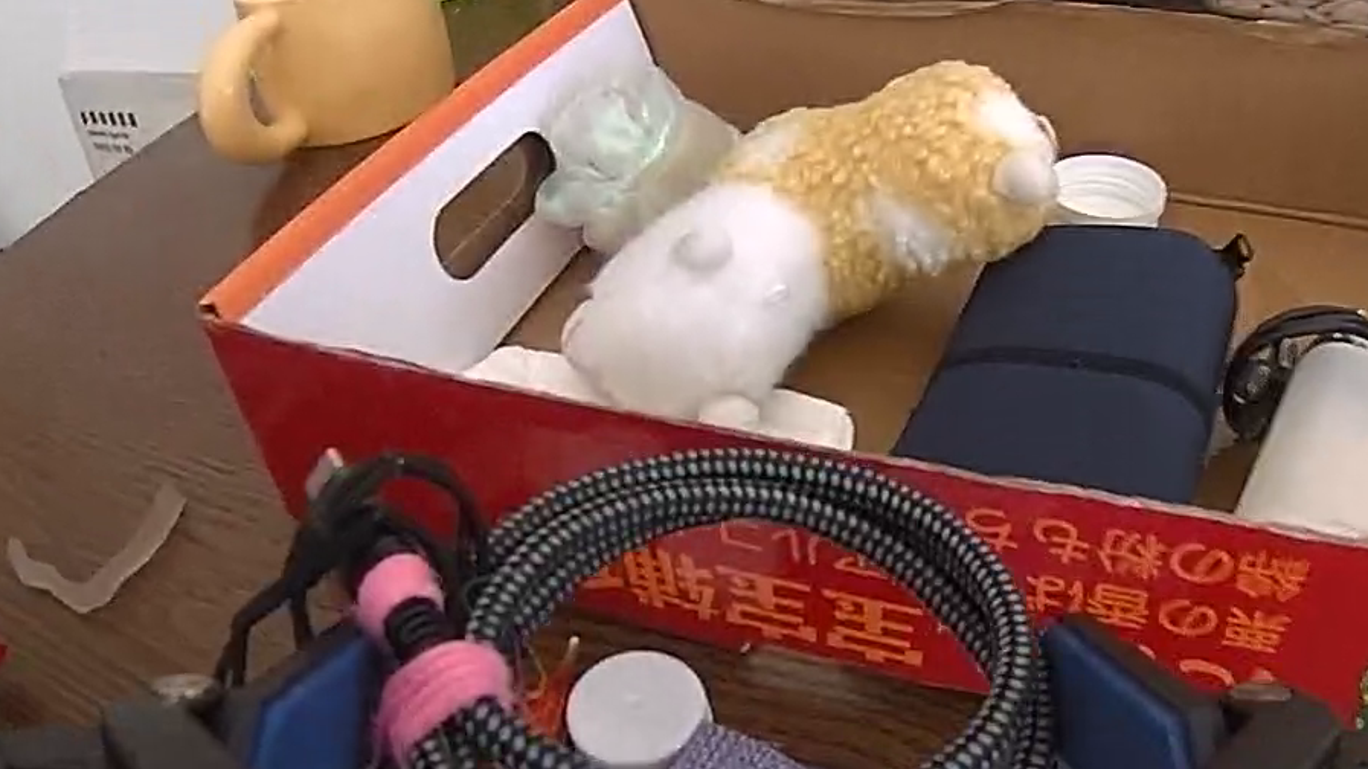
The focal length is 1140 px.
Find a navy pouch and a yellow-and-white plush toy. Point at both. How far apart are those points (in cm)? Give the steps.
Navy pouch: at (1089, 359), depth ~ 25.2 cm
Yellow-and-white plush toy: at (815, 237), depth ~ 28.8 cm
Gap across the image ~ 6.8 cm
Depth gap = 28.8 - 25.2 = 3.6 cm
Distance = sqrt(gap across the image**2 + depth gap**2) = sqrt(6.8**2 + 3.6**2) = 7.7 cm
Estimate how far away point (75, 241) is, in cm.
46.2
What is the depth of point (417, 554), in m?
0.132
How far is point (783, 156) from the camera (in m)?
0.299
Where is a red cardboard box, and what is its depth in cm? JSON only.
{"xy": [1179, 586], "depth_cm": 17.8}
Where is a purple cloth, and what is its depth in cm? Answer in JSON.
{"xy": [732, 762], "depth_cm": 21.5}
